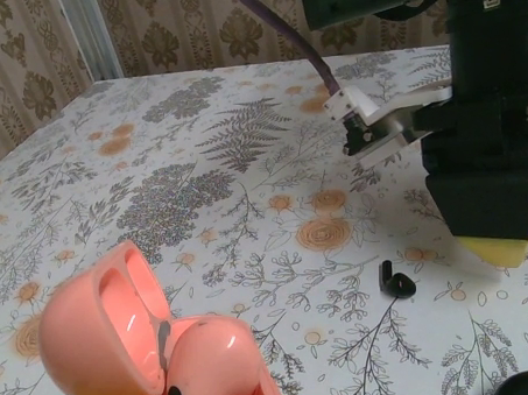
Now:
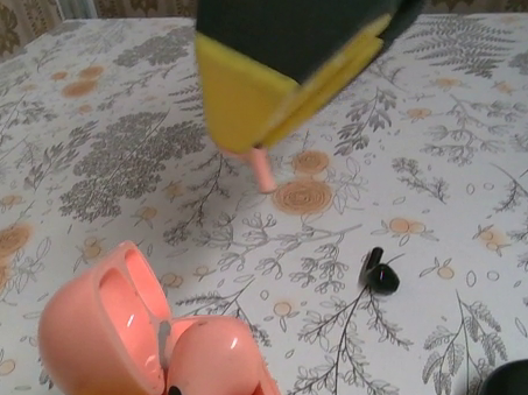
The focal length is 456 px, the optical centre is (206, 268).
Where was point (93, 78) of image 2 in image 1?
[126, 136]
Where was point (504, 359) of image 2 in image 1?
[515, 371]
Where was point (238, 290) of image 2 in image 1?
[272, 324]
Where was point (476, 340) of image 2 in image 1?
[488, 355]
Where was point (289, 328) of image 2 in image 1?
[320, 354]
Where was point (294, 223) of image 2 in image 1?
[318, 258]
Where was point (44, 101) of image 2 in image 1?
[84, 161]
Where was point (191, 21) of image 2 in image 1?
[210, 73]
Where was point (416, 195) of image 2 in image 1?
[428, 224]
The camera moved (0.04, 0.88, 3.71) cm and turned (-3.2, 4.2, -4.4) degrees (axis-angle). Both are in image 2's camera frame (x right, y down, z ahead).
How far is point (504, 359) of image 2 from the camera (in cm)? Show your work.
Match in image 1: (515, 371)
Lens distortion: small
Corrected for the turn = (515, 371) rotated by (3.2, -4.2, 4.4) degrees = (458, 361)
Shift in x = 458 − 504 = -46 px
Pixels from centre = 458 − 206 = 252 px
Depth = (focal length × move right − pixels from centre × move ahead) / shift = (456 × 0.04 − 252 × 3.71) / (-46) = (18.24 − 934.92) / (-46) = -916.68 / (-46) = 19.9 cm
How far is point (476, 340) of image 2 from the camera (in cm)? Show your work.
Match in image 1: (488, 355)
Lens distortion: small
Corrected for the turn = (488, 355) rotated by (3.2, -4.2, 4.4) degrees = (435, 345)
Shift in x = 435 − 476 = -41 px
Pixels from centre = 435 − 206 = 229 px
Depth = (focal length × move right − pixels from centre × move ahead) / shift = (456 × 0.04 − 229 × 3.71) / (-41) = (18.24 − 849.59) / (-41) = -831.35 / (-41) = 20.3 cm
